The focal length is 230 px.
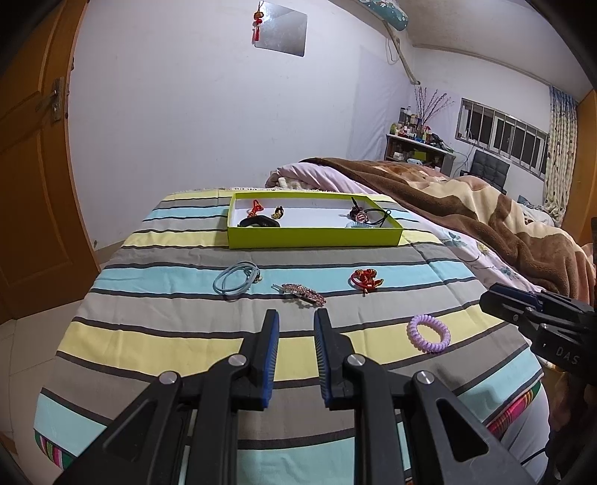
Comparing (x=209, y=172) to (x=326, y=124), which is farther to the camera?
(x=326, y=124)

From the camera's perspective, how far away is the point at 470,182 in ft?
2.380

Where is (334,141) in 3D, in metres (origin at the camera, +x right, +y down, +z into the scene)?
(0.331, -0.973, 1.746)

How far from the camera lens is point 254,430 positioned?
0.126 meters

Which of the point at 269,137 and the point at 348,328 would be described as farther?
the point at 269,137

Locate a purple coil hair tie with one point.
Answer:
(428,333)

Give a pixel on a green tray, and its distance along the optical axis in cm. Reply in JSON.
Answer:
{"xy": [315, 239], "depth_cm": 33.0}

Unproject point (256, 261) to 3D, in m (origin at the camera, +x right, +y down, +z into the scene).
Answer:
(-0.051, 0.006, 0.299)

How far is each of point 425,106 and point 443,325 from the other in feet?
9.544

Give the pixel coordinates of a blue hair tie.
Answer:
(236, 282)

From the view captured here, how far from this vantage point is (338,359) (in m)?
0.080

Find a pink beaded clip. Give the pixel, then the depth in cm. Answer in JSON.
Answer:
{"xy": [303, 294], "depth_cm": 25.1}

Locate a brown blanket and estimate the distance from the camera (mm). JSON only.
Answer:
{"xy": [466, 209], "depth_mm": 677}

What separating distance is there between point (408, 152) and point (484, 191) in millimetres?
1881

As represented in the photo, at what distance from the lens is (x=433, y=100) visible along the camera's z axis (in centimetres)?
186.8

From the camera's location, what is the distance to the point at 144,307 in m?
0.208

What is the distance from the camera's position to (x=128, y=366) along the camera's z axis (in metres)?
0.146

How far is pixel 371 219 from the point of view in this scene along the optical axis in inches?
17.70

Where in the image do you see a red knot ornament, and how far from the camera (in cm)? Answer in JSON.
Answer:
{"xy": [366, 281], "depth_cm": 27.0}

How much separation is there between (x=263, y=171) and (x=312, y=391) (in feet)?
4.959

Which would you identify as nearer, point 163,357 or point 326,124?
point 163,357

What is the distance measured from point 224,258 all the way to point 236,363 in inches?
9.35

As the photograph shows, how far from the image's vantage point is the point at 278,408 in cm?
14.4
